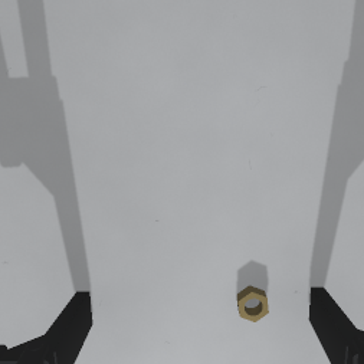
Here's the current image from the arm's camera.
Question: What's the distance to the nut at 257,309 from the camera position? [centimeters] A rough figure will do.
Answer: 17 cm.

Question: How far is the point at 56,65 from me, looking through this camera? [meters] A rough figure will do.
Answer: 0.15 m.

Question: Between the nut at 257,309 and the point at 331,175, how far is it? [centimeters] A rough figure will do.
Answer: 7 cm.

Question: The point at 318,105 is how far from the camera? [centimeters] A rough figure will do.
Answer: 15 cm.

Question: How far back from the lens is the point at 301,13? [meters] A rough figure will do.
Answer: 0.15 m.

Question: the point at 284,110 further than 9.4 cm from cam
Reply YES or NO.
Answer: YES.

